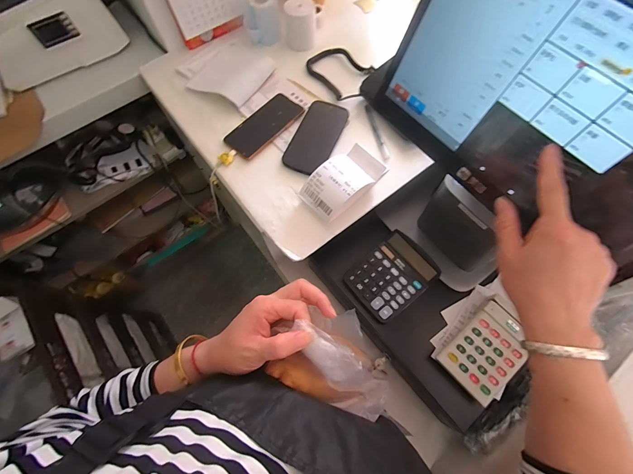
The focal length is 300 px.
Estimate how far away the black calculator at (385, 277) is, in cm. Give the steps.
Opposite edges: (360, 302), (420, 252)
Real span parallel to the image plane ≈ 14.4 cm
Span in the image = √((420 - 360)² + (302 - 252)²) = 78 px
Distance = focal length · real span / span in the image = 300 · 14.4 / 78 = 55.4 cm
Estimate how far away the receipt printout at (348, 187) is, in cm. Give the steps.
Opposite edges: (310, 208), (371, 154)
Real span parallel to the image plane ≈ 14.3 cm
Span in the image = √((371 - 310)² + (208 - 154)²) = 81 px
Distance = focal length · real span / span in the image = 300 · 14.3 / 81 = 53.0 cm
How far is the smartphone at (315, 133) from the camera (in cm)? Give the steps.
Opposite edges: (334, 104), (297, 172)
Real span parallel to the image plane ≈ 15.1 cm
Span in the image = √((334 - 297)² + (172 - 104)²) = 77 px
Distance = focal length · real span / span in the image = 300 · 15.1 / 77 = 58.8 cm
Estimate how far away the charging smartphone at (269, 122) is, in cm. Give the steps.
Opposite edges: (234, 150), (293, 101)
Real span parallel to the image plane ≈ 15.4 cm
Span in the image = √((293 - 234)² + (150 - 101)²) = 77 px
Distance = focal length · real span / span in the image = 300 · 15.4 / 77 = 60.0 cm
